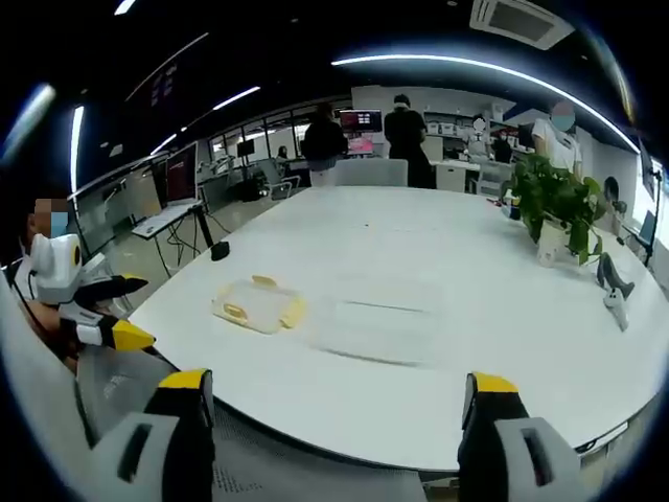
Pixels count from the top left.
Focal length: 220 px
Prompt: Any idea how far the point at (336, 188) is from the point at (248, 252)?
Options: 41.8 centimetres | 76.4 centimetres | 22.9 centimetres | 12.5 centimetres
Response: 76.4 centimetres

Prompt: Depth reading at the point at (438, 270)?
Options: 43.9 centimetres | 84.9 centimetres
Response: 43.9 centimetres

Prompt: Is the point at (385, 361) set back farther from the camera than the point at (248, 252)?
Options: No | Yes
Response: No

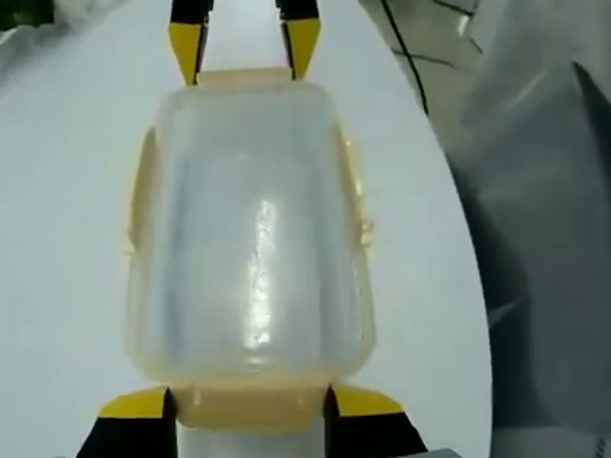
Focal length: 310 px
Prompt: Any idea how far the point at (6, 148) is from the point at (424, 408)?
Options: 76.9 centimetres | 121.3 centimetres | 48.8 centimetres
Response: 48.8 centimetres

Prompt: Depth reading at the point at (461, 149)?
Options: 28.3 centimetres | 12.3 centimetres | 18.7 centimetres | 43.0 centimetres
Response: 28.3 centimetres

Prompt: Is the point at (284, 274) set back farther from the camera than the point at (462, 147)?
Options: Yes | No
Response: No

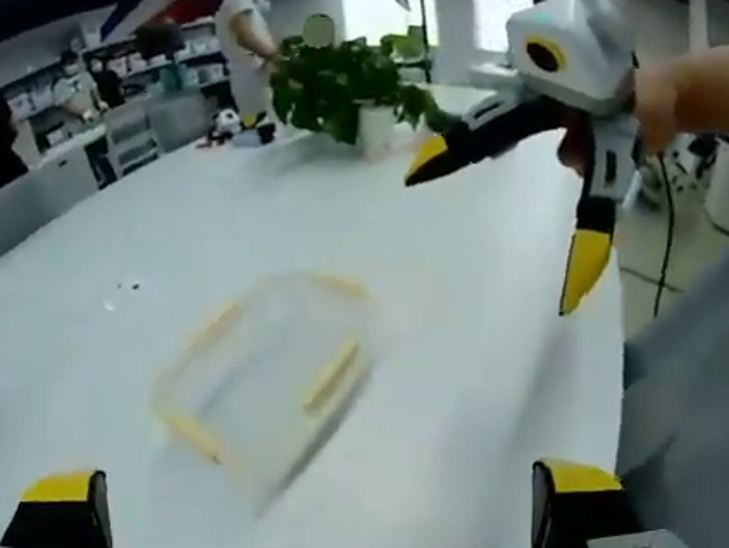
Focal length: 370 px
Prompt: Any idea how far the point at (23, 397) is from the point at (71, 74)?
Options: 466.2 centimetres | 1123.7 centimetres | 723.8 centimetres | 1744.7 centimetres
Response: 466.2 centimetres

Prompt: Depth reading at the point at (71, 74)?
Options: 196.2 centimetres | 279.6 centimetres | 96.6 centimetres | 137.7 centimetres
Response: 279.6 centimetres

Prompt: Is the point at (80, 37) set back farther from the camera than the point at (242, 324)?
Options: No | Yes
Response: Yes

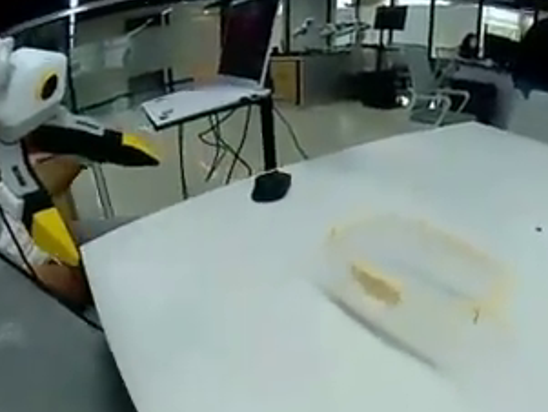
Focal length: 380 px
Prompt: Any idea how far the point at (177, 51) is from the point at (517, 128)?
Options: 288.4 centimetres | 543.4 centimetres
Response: 543.4 centimetres

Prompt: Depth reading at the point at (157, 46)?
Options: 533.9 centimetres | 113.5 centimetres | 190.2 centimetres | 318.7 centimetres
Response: 533.9 centimetres

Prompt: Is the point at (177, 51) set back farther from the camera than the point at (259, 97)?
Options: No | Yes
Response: Yes

